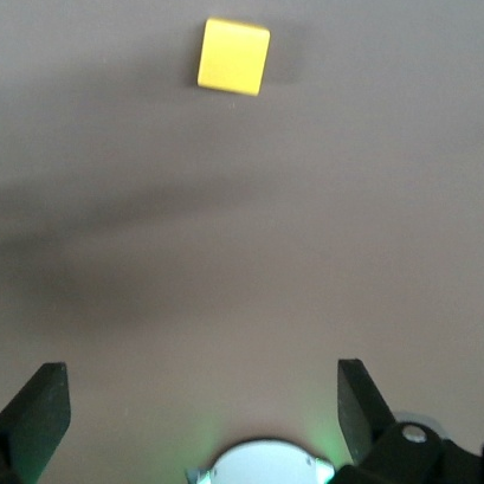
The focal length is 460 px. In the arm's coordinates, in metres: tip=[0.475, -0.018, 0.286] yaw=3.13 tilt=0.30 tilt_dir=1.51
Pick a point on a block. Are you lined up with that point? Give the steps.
Block: pixel (233, 56)
Going straight down, the gripper lands at: (223, 137)
Offset right in the picture: about 0.010 m
Offset up in the picture: about 0.078 m
Picture right, in the arm's axes = (cos(yaw), sin(yaw)) = (cos(3.13), sin(3.13)) = (-1.000, 0.012)
Picture up, in the arm's axes = (-sin(yaw), cos(yaw)) = (-0.012, -1.000)
Move = offset right * picture right + offset up * picture up = 0.010 * (-1.000, 0.012) + 0.078 * (-0.012, -1.000) = (-0.011, -0.078) m
New position = tip + move = (0.475, -0.018) + (-0.011, -0.078) = (0.464, -0.096) m
Distance to move = sqrt((-0.011)^2 + (-0.078)^2) = 0.079 m
Lined up (within 0.02 m)? 0.079 >= 0.02, so no
